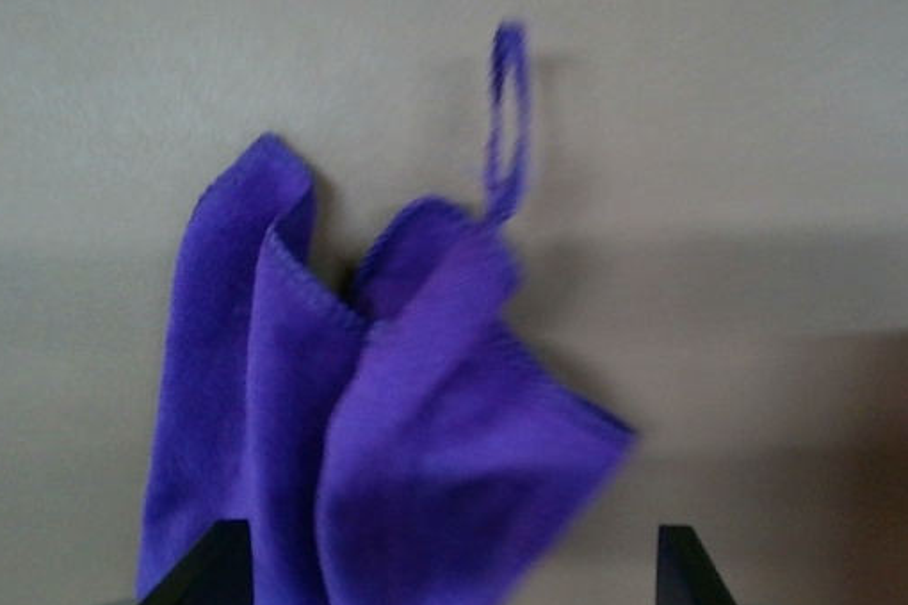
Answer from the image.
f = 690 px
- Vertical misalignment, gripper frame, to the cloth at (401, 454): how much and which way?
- 0.4 inches up.
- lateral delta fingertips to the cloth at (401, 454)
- 0.7 inches left.
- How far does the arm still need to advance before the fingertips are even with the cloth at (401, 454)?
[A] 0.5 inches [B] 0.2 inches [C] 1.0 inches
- [C] 1.0 inches
